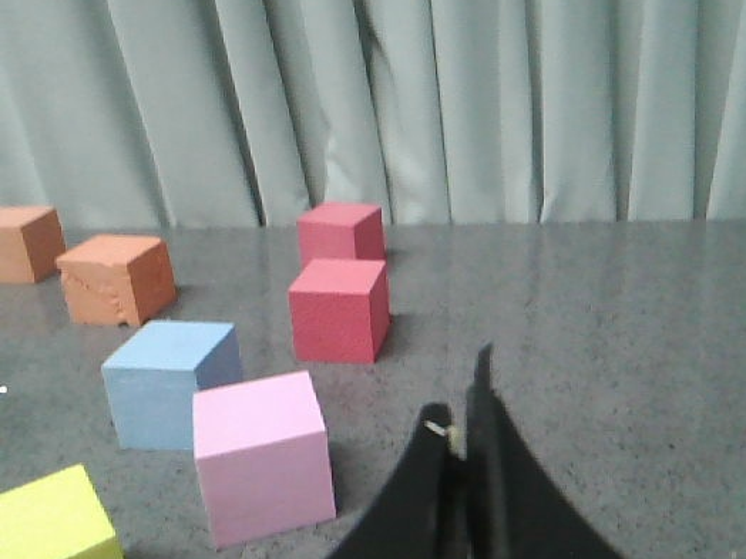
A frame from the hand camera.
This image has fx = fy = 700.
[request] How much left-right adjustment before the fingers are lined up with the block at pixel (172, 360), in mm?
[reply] 171 millimeters to the left
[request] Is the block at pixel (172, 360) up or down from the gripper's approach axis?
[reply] down
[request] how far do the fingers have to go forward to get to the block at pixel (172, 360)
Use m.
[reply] 0.27 meters
